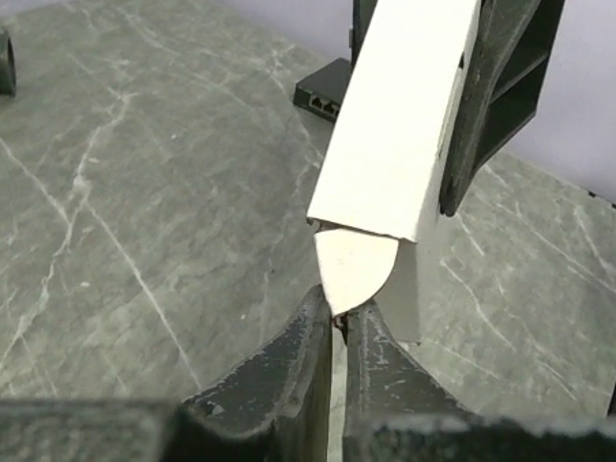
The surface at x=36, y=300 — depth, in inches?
Roughly 15.7 in
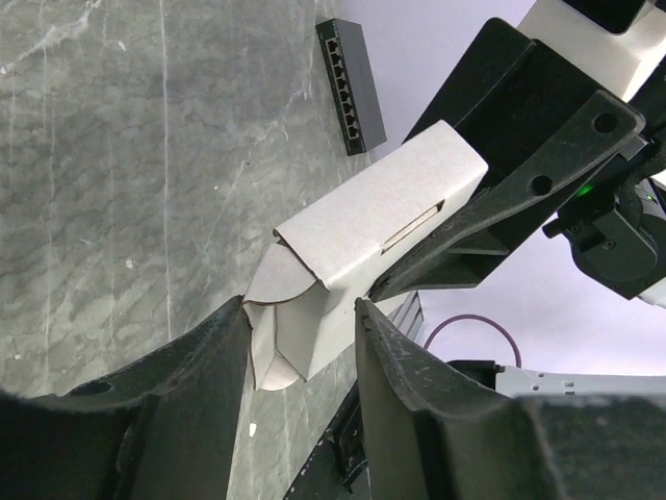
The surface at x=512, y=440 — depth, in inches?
Roughly 1.5 in
